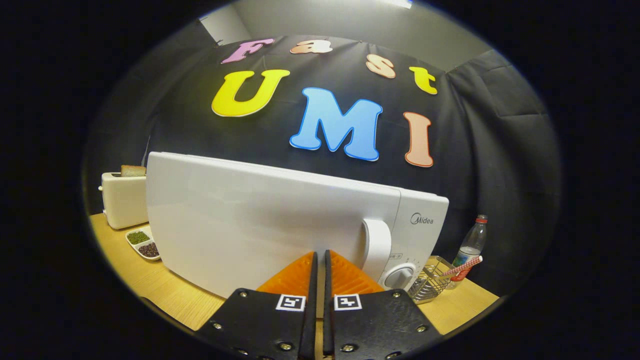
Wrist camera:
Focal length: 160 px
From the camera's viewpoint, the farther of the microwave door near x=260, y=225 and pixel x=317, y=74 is pixel x=317, y=74.
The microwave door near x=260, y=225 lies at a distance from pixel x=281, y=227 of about 19 millimeters.
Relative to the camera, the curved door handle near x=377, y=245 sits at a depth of 115 millimeters.
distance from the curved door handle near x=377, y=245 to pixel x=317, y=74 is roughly 772 millimeters
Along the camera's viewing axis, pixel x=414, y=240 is 139 millimeters out.
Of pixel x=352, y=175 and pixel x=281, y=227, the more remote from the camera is pixel x=352, y=175.
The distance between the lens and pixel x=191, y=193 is 120 millimeters.
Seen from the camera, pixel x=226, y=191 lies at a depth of 123 millimeters.
